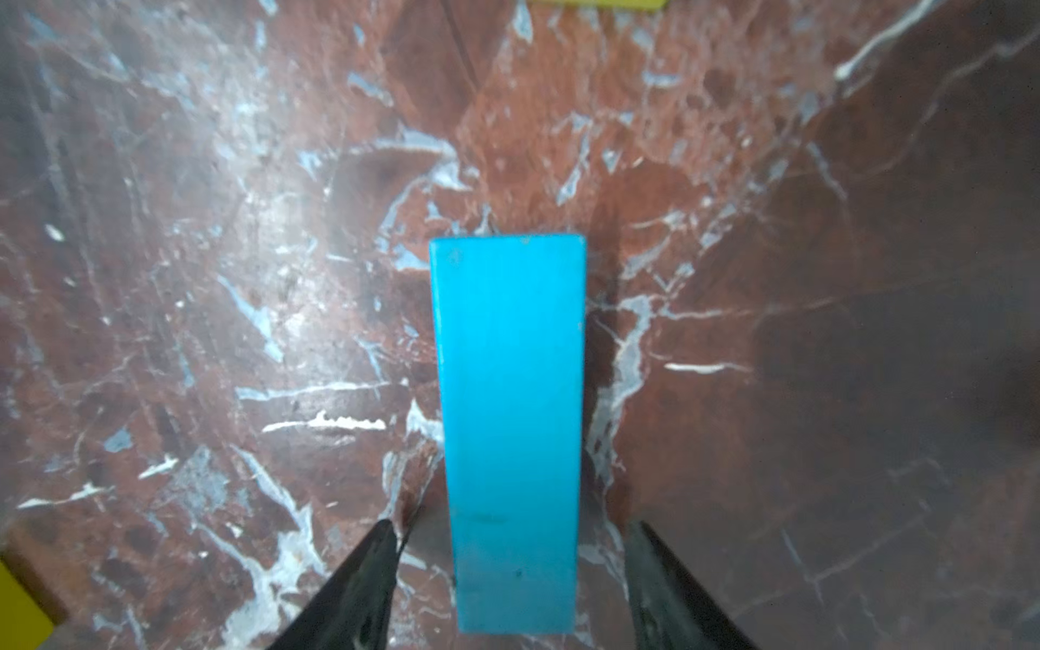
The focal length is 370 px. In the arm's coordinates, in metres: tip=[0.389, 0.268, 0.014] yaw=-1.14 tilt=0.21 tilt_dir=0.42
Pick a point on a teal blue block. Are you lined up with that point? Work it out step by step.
Teal blue block: pixel (509, 428)
Spot straight below the gripper: (509, 536)
Offset right in the image ≈ 0.000 m
Offset up in the image ≈ 0.035 m
Image right, in the arm's axes = (cos(yaw), sin(yaw)) = (cos(-1.14), sin(-1.14)) = (0.418, -0.909)
Image up, in the arm's axes = (-sin(yaw), cos(yaw)) = (0.909, 0.418)
Move = offset right · image right + offset up · image up = 0.000 · (0.418, -0.909) + 0.035 · (0.909, 0.418) = (0.032, 0.015) m
Target = tip + move = (0.389, 0.268) + (0.032, 0.015) = (0.421, 0.283) m
Distance to move = √(0.032² + 0.015²) = 0.035 m
Lined up (within 0.02 m)? 0.035 ≥ 0.02, so no
